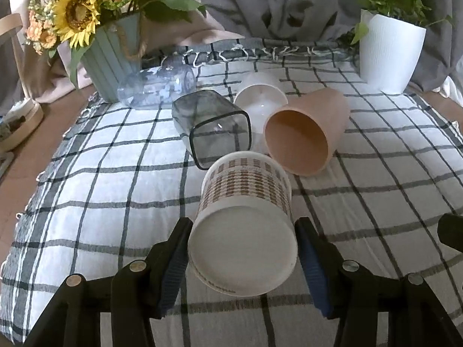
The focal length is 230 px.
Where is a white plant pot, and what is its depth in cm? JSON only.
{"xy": [393, 43], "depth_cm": 30.8}
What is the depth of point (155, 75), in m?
0.32
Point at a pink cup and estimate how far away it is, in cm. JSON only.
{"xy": [303, 133], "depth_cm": 24.4}
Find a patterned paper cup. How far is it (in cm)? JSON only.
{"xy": [242, 250], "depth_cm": 9.4}
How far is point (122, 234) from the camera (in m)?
0.19
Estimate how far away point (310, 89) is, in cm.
38.6
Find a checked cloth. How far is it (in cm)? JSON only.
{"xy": [119, 180], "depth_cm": 24.4}
